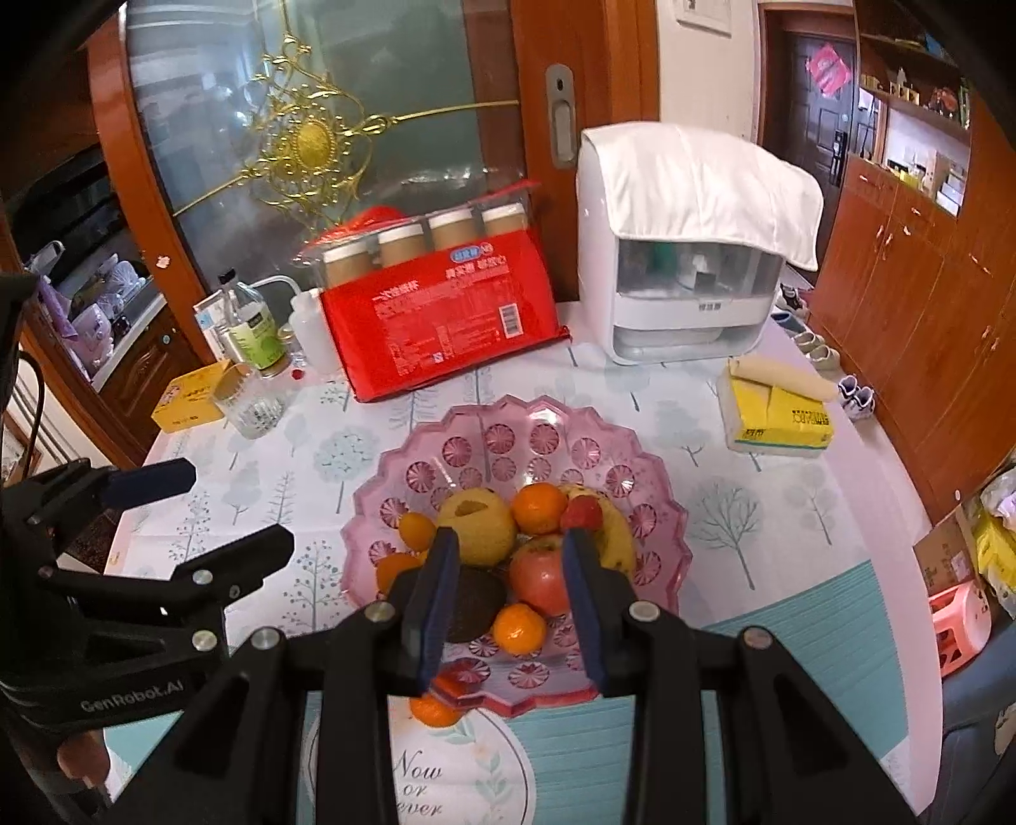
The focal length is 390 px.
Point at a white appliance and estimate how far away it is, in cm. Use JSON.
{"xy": [693, 221], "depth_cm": 30.6}
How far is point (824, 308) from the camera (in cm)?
152.8
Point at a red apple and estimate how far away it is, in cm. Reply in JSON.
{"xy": [534, 571], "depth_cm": 28.0}
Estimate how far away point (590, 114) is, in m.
0.38
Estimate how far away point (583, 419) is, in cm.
35.7
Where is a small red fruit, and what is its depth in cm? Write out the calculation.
Location: (583, 511)
Opposite edges: (563, 513), (601, 512)
Size in pixels = √((601 - 563)² + (513 - 512)²) = 38 px
Actual size ≈ 3.0 cm
Distance = focal length · actual size / size in pixels = 390 · 3.0 / 38 = 30.8 cm
